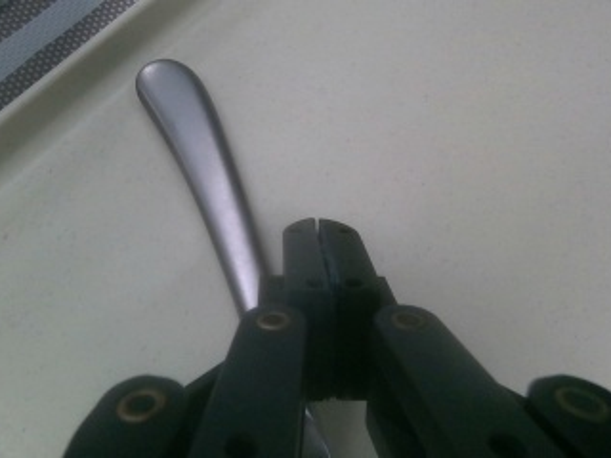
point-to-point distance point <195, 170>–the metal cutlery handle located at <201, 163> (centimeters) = 0.3
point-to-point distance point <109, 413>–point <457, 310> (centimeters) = 9.4
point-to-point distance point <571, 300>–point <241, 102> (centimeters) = 11.3
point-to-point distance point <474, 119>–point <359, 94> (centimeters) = 3.7
